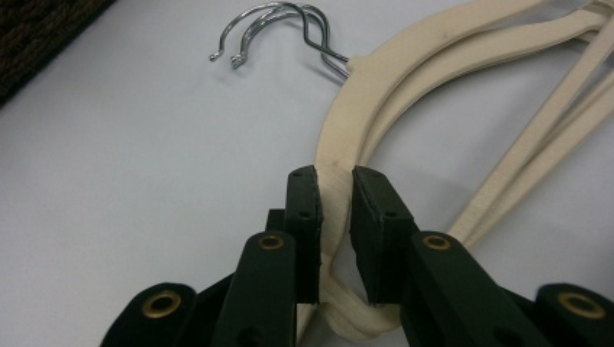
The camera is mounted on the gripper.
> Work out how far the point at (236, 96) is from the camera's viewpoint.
0.163 m.
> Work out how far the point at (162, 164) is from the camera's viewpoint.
0.156 m.
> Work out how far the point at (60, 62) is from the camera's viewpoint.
0.213 m.
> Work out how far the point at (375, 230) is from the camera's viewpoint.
0.074 m.
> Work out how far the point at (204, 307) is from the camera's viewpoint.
0.060 m.
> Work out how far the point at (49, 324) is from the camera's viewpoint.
0.135 m.
